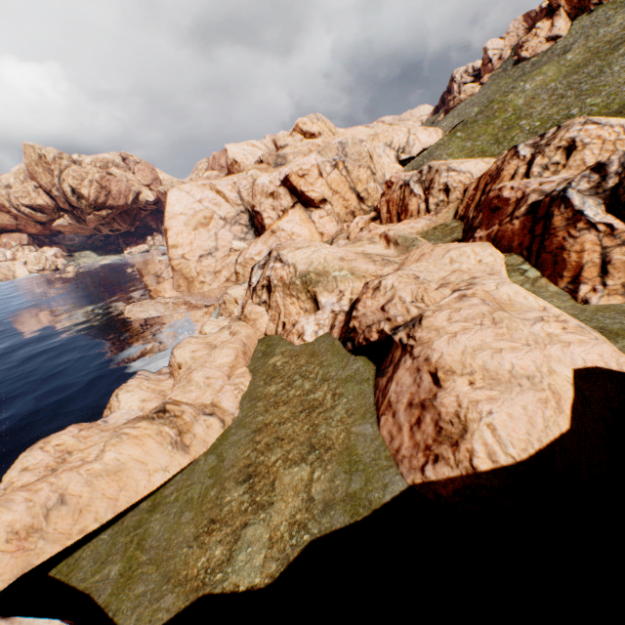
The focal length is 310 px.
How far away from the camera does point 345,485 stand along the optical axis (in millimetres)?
11516

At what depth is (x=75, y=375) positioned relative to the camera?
104ft

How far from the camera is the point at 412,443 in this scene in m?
11.3

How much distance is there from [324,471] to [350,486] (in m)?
1.39

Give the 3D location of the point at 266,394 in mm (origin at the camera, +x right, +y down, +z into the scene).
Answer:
(-2864, 5035, 19297)

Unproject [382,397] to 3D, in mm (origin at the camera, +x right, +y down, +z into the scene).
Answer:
(3254, 3982, 14562)

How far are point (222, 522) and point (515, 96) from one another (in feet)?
292

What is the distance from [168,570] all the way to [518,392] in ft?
44.6

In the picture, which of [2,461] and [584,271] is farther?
[2,461]

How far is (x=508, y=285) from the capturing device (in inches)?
613

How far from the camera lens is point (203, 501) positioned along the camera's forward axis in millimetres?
13414

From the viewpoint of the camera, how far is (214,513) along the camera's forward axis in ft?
41.4

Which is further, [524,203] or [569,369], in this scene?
[524,203]

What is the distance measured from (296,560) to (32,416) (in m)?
27.2

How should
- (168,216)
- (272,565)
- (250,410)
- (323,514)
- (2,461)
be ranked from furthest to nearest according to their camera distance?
(168,216), (2,461), (250,410), (323,514), (272,565)

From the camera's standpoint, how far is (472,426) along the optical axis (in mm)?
9617

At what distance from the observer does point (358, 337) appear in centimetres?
1877

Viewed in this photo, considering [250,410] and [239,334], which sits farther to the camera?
[239,334]

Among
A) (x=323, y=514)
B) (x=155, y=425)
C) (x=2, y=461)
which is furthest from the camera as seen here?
(x=2, y=461)

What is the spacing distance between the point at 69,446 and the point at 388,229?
32.6m

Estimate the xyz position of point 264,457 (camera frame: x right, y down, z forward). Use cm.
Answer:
(-224, 673, 1449)

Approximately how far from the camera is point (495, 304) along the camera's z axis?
14352 millimetres

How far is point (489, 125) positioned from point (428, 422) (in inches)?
2972
